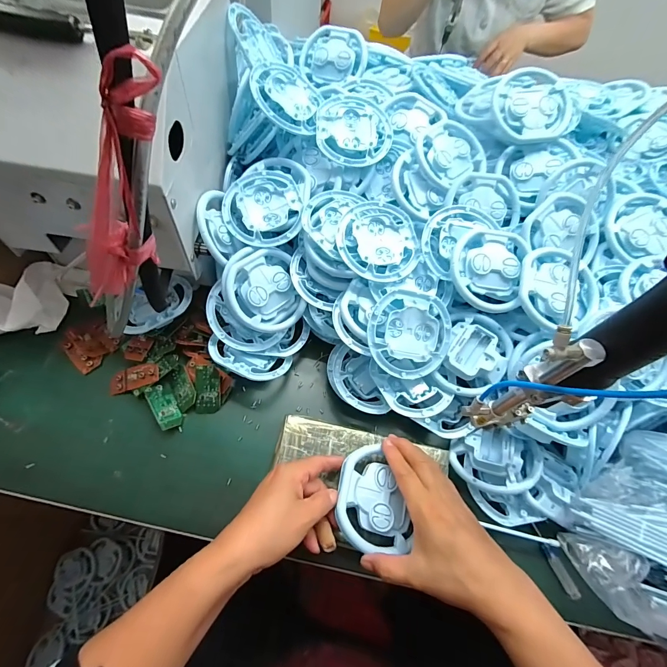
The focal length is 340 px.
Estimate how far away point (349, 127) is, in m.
0.440
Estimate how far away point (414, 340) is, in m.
0.387
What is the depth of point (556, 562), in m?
0.368
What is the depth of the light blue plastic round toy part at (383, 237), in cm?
41.4
